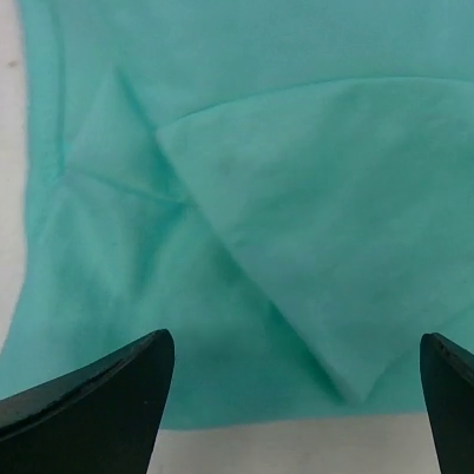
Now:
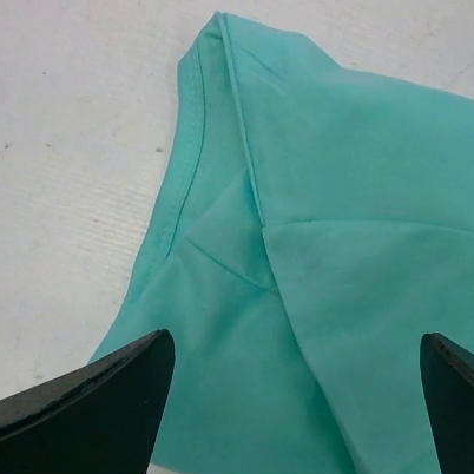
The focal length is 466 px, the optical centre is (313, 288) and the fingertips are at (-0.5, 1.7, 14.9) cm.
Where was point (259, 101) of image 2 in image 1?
out of view
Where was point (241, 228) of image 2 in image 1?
[129, 136]
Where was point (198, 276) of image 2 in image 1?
[97, 207]
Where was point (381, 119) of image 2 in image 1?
out of view
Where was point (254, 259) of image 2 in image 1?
[159, 172]
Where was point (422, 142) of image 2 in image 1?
out of view
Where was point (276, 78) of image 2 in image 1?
out of view
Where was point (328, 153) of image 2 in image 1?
[208, 16]
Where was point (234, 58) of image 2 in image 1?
out of view
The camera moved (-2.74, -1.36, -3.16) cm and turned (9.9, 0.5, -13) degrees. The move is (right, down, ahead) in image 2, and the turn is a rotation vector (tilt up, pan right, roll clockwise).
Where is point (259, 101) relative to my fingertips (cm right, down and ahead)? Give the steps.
Match in image 1: out of view, so can't triangulate
Estimated depth ≈ 23.0 cm
Right of the camera = (x − centre x) × depth ÷ focal length = (259 − 313) × 23.0 ÷ 466 = -2.7 cm
Down from the camera = (y − centre y) × depth ÷ focal length = (101 − 288) × 23.0 ÷ 466 = -9.2 cm
From the fingertips = (right, down, depth) − fingertips = (-2.7, -9.2, 23.0) − (-0.5, 1.7, 14.9) = (-2.2, -10.9, 8.1) cm
If I closed now, would that point be between the fingertips? no
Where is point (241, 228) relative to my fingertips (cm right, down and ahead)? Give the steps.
Match in image 1: (129, 136)
Lens distortion: small
Corrected for the turn = (129, 136) rotated by (-9.9, -0.5, 13) degrees = (161, 184)
Parallax in x = 161 − 241 = -80 px
Pixels from centre = 161 − 313 = -152 px
Depth = (focal length × move right − pixels from centre × move ahead) ÷ parallax = (466 × (-2.74) − (-152) × (-3.16)) ÷ (-80) = (-1276.84 − 480.32) ÷ (-80) = -1757.16 ÷ (-80) = 22.0 cm
Right of the camera = (x − centre x) × depth ÷ focal length = (241 − 313) × 22.0 ÷ 466 = -3.4 cm
Down from the camera = (y − centre y) × depth ÷ focal length = (228 − 288) × 22.0 ÷ 466 = -2.8 cm
From the fingertips = (right, down, depth) − fingertips = (-3.4, -2.8, 22.0) − (-0.5, 1.7, 14.9) = (-2.9, -4.5, 7.1) cm
If I closed now, would that point be between the fingertips? no
